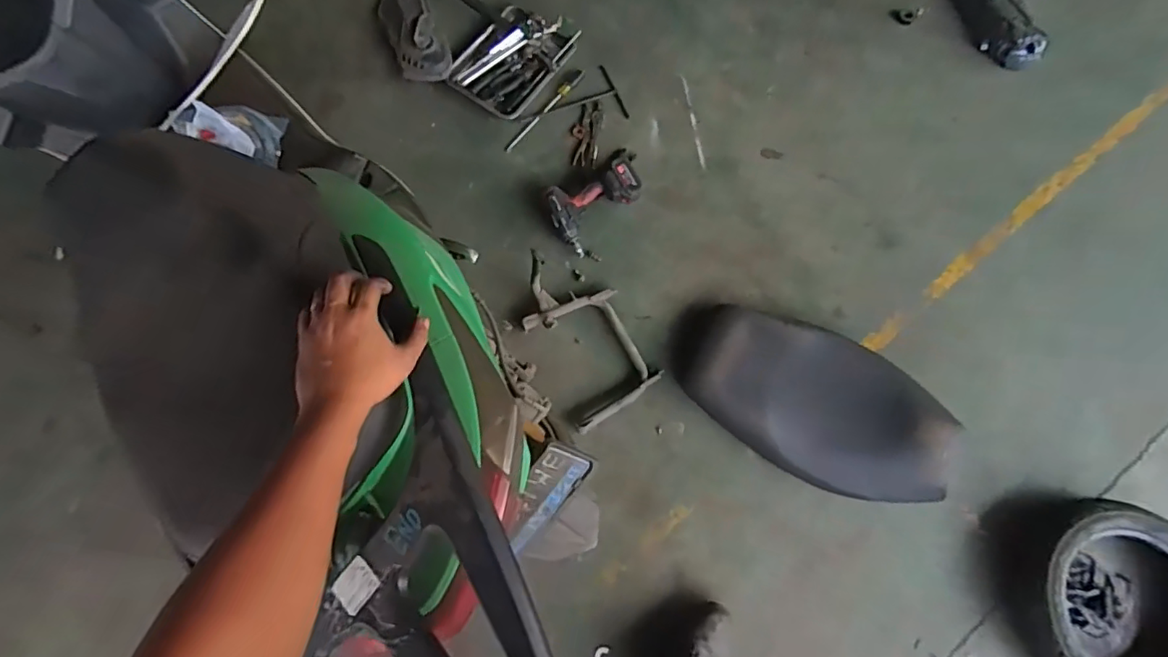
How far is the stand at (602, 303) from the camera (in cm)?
131.4
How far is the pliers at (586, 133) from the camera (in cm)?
157.1
